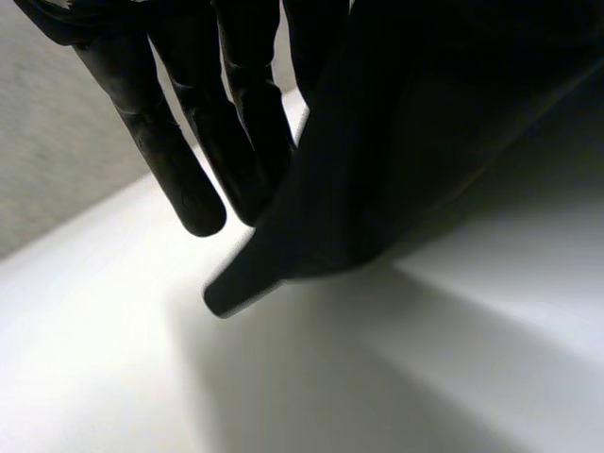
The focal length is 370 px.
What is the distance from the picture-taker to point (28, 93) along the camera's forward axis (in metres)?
0.52

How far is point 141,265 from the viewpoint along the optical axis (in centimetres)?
26.8

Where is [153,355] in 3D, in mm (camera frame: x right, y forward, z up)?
(-69, 170, -58)

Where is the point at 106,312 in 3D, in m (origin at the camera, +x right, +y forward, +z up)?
(-0.122, 0.228, -0.052)

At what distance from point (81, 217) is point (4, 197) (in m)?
0.10

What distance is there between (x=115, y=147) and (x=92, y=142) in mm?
33

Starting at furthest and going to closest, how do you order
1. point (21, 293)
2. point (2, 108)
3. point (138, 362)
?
point (2, 108), point (21, 293), point (138, 362)

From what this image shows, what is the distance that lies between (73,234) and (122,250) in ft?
0.67

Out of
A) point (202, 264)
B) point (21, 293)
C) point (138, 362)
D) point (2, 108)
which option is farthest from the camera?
point (2, 108)

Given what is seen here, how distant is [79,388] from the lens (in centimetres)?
17.2

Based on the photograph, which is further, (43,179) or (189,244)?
(43,179)

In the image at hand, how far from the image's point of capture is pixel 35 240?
1.811ft

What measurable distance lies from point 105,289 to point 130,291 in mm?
35

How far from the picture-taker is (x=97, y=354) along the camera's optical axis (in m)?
0.19

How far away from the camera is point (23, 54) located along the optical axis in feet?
1.66

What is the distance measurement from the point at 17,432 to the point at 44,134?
50.5 centimetres

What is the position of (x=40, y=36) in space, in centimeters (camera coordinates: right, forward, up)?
(-36.7, 51.3, 27.0)

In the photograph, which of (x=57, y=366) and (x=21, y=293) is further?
(x=21, y=293)

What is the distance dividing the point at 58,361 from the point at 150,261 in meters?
0.09

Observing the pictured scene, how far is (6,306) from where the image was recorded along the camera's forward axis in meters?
0.33

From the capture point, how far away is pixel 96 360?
0.19 meters

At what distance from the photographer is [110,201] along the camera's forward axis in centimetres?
56.1
